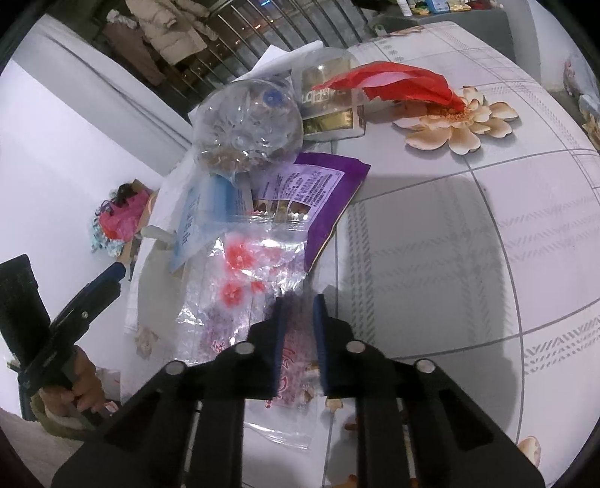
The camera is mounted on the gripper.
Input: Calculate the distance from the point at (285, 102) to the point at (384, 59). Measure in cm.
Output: 20.1 centimeters
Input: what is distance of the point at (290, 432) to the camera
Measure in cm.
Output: 10.4 centimeters
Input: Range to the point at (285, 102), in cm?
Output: 15.0 centimeters
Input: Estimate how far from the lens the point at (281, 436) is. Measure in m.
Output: 0.105 meters
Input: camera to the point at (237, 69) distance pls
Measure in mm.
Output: 1698 millimeters
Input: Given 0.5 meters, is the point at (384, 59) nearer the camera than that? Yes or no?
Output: yes
